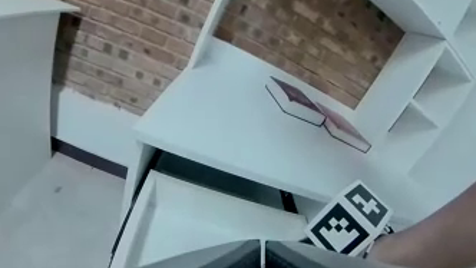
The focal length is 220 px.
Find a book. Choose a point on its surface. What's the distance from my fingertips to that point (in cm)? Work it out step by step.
Where the fingertips would meet: pixel (275, 233), depth ≈ 11.0 cm
Book: pixel (339, 126), depth ≈ 72.7 cm
Forward = object depth - fingertip depth = 72.7 - 11.0 = 61.7 cm
Right of the fingertips ≈ 26.6 cm
Down from the fingertips ≈ -7.8 cm
Total distance = sqrt(forward^2 + right^2 + down^2) = sqrt(61.7^2 + 26.6^2 + (-7.8)^2) = 67.6 cm
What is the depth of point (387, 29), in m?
0.854
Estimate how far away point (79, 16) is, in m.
0.675
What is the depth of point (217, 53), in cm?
76.8
